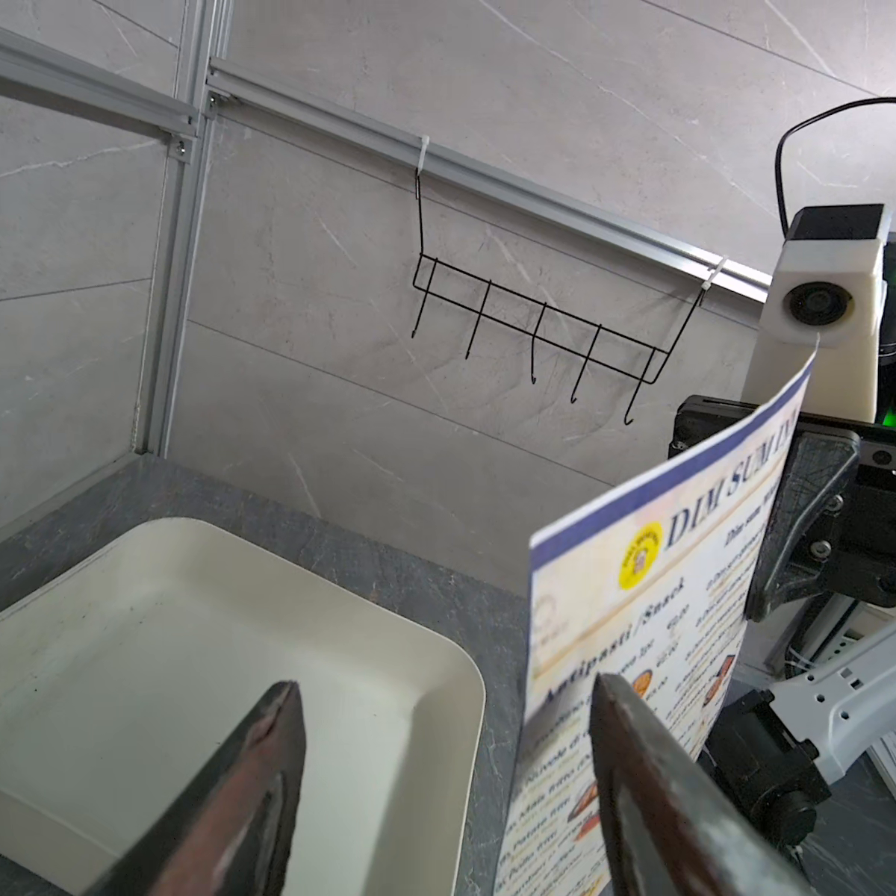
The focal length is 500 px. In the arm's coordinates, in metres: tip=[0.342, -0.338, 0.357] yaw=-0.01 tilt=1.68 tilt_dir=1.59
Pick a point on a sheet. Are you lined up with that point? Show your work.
Sheet: pixel (646, 621)
Going straight down, the gripper lands: below the image
Error right in the image ≈ 0.040 m
Error up in the image ≈ 0.016 m
Image right, in the arm's axes = (cos(yaw), sin(yaw)) = (cos(-0.01), sin(-0.01)) = (1.000, -0.010)
Image up, in the arm's axes = (-sin(yaw), cos(yaw)) = (0.010, 1.000)
Move = error right × image right + error up × image up = 0.040 × (1.000, -0.010) + 0.016 × (0.010, 1.000) = (0.040, 0.016) m
New position = tip + move = (0.342, -0.338) + (0.040, 0.016) = (0.382, -0.322) m
Distance to move = √(0.040² + 0.016²) = 0.043 m
Lined up (within 0.02 m)? 0.043 ≥ 0.02, so no
